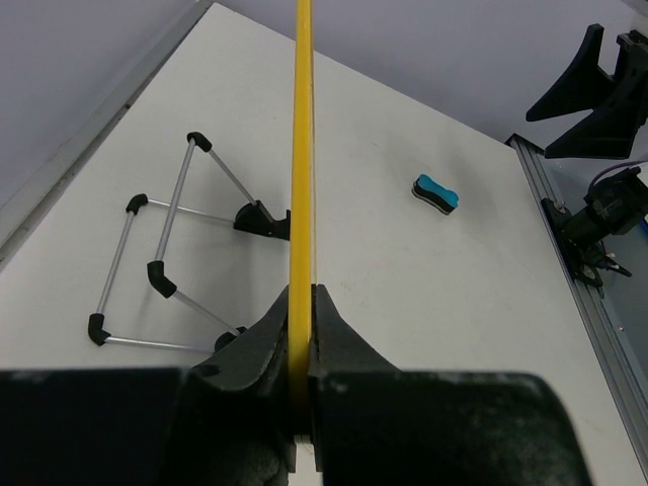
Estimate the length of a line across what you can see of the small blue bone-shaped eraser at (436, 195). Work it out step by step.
True span ≈ 7.3 cm
Opposite edges: (415, 182), (456, 207)
Span in pixels = sqrt((456 - 415)^2 + (207 - 182)^2) = 48 px
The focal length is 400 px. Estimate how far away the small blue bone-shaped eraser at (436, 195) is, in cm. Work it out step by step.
Depth = focal length * true span / span in pixels = 400 * 7.3 / 48 = 60.8 cm
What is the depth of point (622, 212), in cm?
63.1
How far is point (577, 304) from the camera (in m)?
0.627
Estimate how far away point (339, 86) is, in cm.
72.6
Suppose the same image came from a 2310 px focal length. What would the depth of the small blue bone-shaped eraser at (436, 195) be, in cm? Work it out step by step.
Depth = focal length * true span / span in pixels = 2310 * 7.3 / 48 = 351.3 cm
